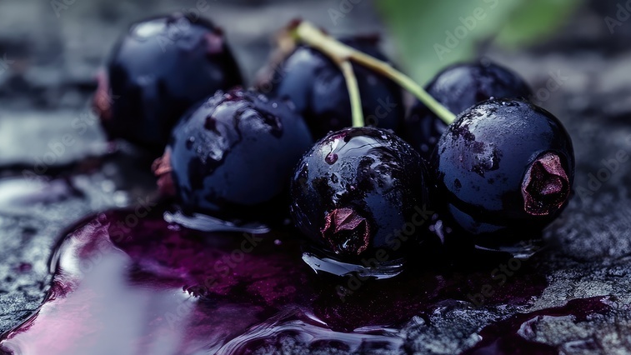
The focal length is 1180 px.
Input: Please tell me the depth of the cherry stem at pixel (369, 62) as seen from the camera.
Output: 3.8 inches
Input: Please tell me the depth of pixel (556, 84) as seen from the camera.
Output: 4.6 inches
Input: Please tell me the depth of pixel (61, 167) as seen from the camera.
Output: 4.1 inches
Input: Please tell me the depth of pixel (424, 299) as seen from the camera.
Output: 3.3 inches
Input: Please tell me the depth of pixel (57, 229) as seen from the camera.
Output: 3.7 inches
Input: Distance, the cherry stem at pixel (369, 62) to pixel (556, 84)?
Output: 1.1 inches
Input: How far is pixel (57, 229) from pixel (61, 167)?
Output: 0.4 inches
